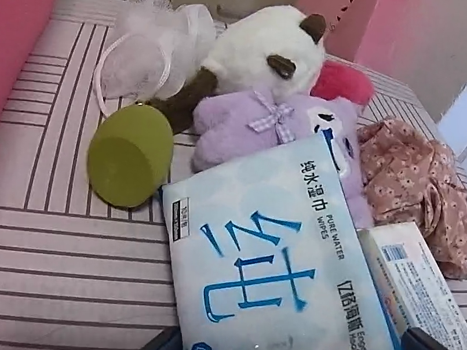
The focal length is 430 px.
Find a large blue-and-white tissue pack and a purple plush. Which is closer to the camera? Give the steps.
Large blue-and-white tissue pack: at (276, 293), depth ≈ 14.7 cm
Purple plush: at (243, 123), depth ≈ 22.0 cm
Compare the depths: 14.7 < 22.0
Closer: large blue-and-white tissue pack
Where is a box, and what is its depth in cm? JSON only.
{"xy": [414, 290], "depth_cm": 20.5}
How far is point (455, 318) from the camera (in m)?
0.208
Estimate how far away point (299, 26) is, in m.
0.251
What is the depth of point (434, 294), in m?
0.209
